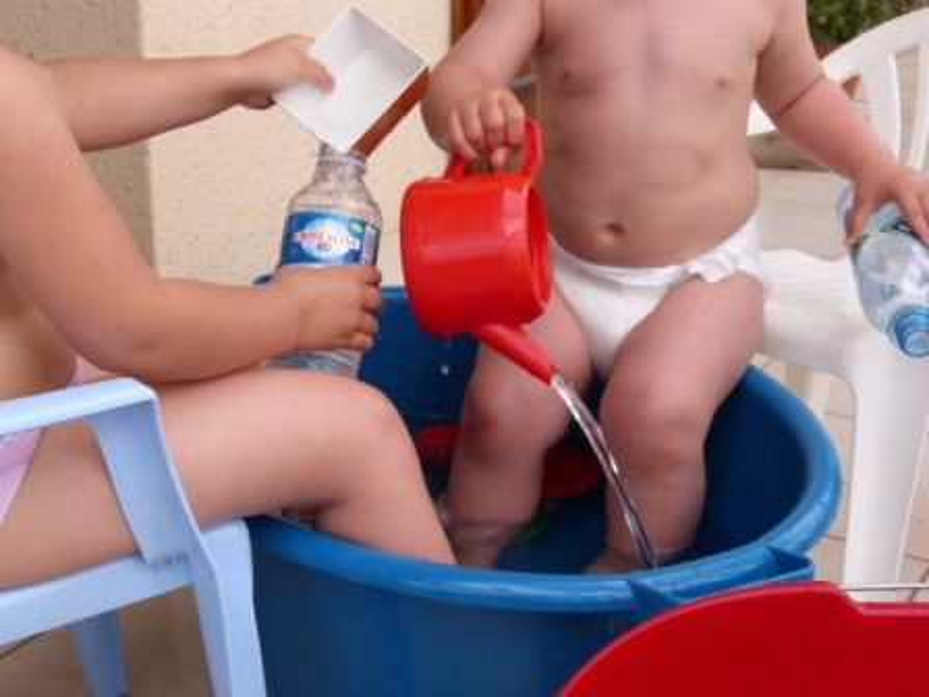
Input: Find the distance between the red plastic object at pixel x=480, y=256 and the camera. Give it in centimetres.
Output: 136.5
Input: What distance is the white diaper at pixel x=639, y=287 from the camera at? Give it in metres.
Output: 1.667
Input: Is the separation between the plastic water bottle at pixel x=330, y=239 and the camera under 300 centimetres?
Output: Yes
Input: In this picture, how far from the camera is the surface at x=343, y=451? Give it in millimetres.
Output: 1351
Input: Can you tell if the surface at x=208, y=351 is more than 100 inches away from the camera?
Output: No
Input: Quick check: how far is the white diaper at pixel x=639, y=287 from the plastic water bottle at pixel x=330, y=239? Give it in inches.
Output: 13.1
